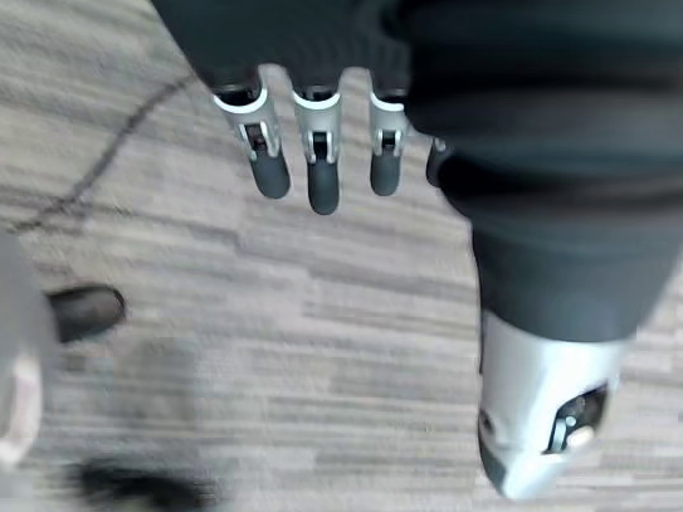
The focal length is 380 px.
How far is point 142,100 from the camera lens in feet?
1.757

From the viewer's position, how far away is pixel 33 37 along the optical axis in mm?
514

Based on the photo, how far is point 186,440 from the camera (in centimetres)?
54.3

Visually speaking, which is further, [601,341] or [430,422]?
[430,422]

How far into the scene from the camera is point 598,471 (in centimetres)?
73.3

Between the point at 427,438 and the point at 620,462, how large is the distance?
47.0 centimetres

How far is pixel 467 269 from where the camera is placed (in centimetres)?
66.2

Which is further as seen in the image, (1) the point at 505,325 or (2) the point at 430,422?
(2) the point at 430,422

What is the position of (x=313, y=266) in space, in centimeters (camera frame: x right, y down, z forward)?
(-4.2, 1.5, 59.0)

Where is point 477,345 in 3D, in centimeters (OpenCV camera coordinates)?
(24.5, 16.0, 66.4)

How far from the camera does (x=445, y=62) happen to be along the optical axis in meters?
0.056

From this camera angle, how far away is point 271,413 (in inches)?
22.48

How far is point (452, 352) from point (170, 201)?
1.657 feet

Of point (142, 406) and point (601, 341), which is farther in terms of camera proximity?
point (142, 406)

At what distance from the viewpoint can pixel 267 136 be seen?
14.9cm

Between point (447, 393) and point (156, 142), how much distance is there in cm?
59.6

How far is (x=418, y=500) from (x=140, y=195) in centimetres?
64.9

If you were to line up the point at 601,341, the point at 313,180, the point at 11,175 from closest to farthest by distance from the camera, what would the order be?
1. the point at 601,341
2. the point at 313,180
3. the point at 11,175

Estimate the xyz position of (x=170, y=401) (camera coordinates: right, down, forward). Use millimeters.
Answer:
(-237, 203, 539)

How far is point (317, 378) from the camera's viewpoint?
589mm

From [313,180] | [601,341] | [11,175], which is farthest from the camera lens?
[11,175]

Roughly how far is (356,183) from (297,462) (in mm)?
446

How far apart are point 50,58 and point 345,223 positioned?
1.433 feet
